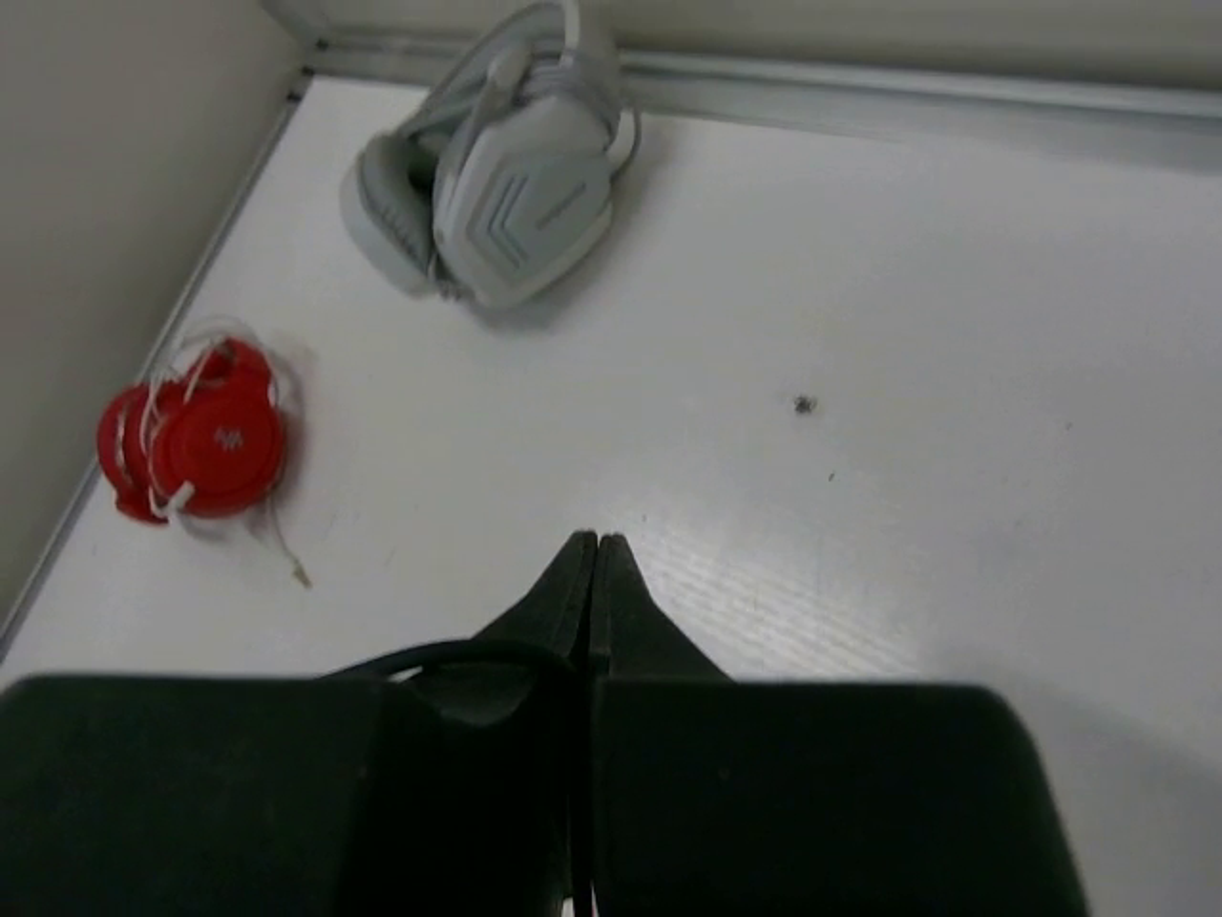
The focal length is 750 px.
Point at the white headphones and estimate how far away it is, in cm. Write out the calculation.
Position in the image: (478, 201)
Edges: (391, 277), (617, 68)
Size in pixels = sqrt((617 - 391)^2 + (277 - 68)^2) = 308 px
Real size ≈ 17.0 cm
Depth = focal length * real size / size in pixels = 750 * 17.0 / 308 = 41.4 cm
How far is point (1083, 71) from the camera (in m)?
0.34
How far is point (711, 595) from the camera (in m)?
0.35
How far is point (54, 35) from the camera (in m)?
0.60
